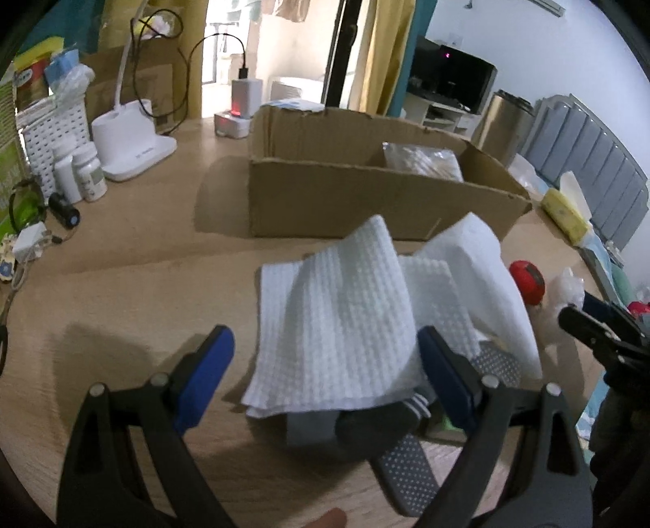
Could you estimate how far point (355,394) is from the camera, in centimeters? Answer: Its depth is about 8.5 cm.
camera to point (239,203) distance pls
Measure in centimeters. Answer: The depth is 20.7 cm.
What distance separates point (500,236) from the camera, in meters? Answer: 0.214 m.
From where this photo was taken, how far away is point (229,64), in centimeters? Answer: Roughly 159.1 cm from the viewpoint.
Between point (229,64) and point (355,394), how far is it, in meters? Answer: It's about 2.516 m.
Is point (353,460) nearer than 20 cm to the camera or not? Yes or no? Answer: yes
